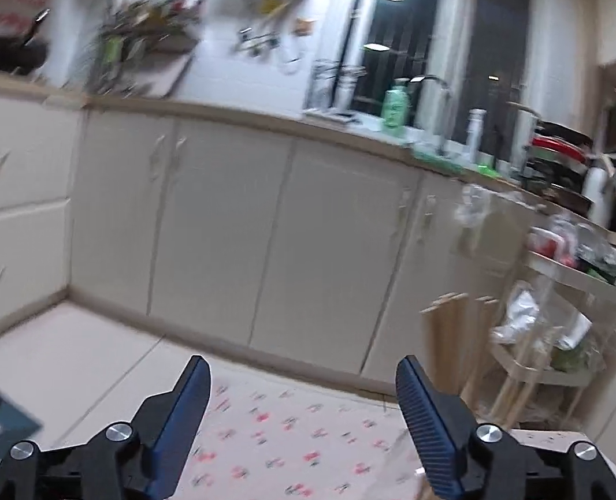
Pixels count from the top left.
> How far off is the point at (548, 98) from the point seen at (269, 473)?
about 1.9 metres
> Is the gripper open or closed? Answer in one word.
Open
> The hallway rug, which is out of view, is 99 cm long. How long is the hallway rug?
The hallway rug is 99 cm long.
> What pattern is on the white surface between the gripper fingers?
It has a scattered pattern of small red or pink marks.
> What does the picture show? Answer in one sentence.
A robot gripper faces a kitchen with white cabinets, a cluttered counter, and a white surface with a small red pattern in front.
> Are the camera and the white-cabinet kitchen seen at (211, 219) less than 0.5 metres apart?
no
